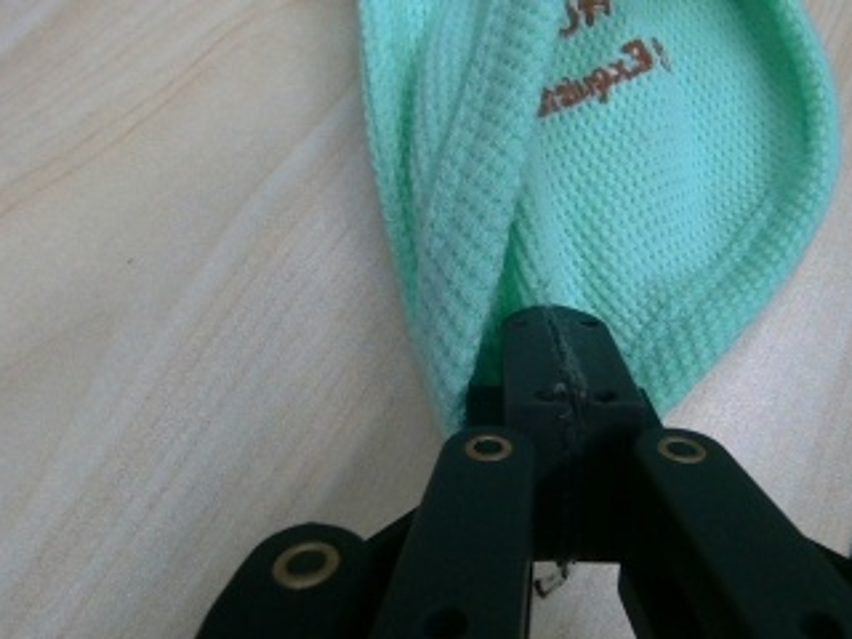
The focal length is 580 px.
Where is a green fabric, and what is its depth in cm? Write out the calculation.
Location: (605, 134)
Opposite edges: (384, 218), (835, 173)
Size in pixels = sqrt((835 - 384)^2 + (218 - 173)^2) = 453 px
Real size ≈ 9.2 cm
Distance = focal length * real size / size in pixels = 580 * 9.2 / 453 = 11.8 cm
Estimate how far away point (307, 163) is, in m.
0.121
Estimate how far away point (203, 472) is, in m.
0.101
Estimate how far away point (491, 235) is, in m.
0.088
